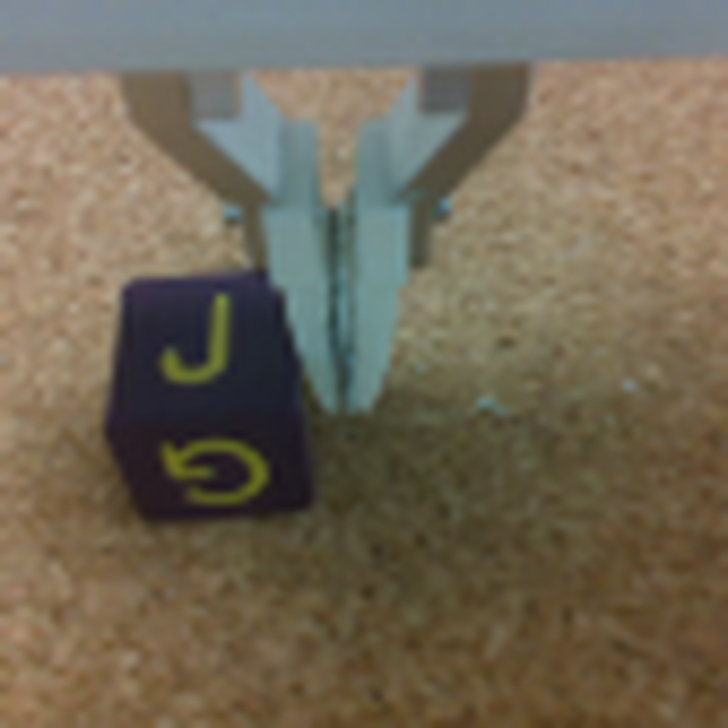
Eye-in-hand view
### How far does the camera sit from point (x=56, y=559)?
17.8 cm.

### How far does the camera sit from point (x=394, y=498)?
18.7 cm.

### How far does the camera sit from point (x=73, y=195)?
24.9 cm.

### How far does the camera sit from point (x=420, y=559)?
17.8 cm.

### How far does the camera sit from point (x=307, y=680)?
16.3 cm.

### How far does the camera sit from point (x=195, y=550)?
17.9 cm.

